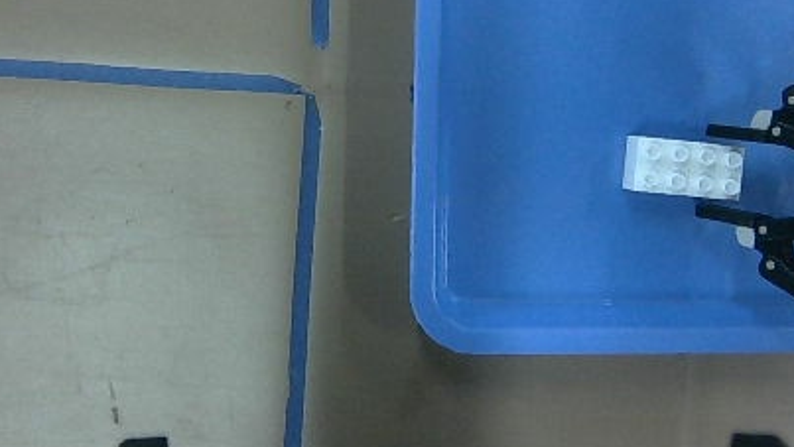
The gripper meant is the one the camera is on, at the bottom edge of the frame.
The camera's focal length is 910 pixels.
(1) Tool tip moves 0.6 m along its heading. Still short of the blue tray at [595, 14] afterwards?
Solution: No.
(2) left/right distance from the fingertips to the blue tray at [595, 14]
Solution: Right 0.11 m.
